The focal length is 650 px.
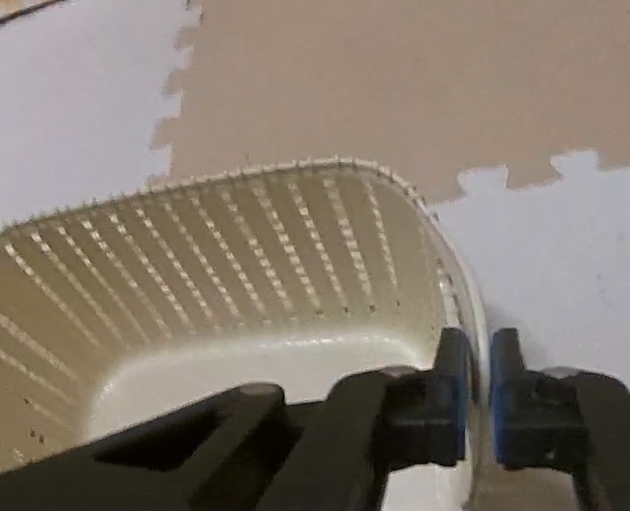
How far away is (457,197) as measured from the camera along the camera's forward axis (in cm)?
31.0

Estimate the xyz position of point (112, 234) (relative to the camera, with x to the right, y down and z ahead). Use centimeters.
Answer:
(-7.5, -0.6, 23.2)

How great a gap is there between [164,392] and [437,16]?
0.915 feet

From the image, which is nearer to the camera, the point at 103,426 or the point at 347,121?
the point at 103,426

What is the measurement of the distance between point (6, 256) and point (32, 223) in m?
0.021

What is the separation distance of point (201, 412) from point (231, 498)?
17 millimetres

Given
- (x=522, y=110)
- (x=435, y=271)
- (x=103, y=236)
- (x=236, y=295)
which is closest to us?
(x=435, y=271)

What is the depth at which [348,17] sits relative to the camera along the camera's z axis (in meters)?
0.412

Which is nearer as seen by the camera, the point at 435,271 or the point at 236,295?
the point at 435,271

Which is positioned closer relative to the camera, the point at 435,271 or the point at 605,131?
the point at 435,271

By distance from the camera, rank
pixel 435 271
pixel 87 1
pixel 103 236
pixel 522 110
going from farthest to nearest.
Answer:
pixel 87 1
pixel 522 110
pixel 103 236
pixel 435 271

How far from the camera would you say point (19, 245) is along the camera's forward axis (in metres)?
0.244

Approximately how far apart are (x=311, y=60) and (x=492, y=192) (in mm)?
158

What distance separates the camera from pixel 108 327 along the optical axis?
28.8cm

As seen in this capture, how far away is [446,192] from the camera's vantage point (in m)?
0.314

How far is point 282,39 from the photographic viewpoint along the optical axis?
417 millimetres

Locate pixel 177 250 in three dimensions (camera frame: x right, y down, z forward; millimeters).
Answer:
(-50, -1, 233)

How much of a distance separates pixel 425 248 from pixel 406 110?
169mm

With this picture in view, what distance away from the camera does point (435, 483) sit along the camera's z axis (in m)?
0.214

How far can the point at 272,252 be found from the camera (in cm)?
23.2

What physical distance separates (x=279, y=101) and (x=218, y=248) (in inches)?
6.90

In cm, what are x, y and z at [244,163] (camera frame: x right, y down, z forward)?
(-4.0, -5.0, 36.1)

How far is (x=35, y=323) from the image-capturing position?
10.47 inches
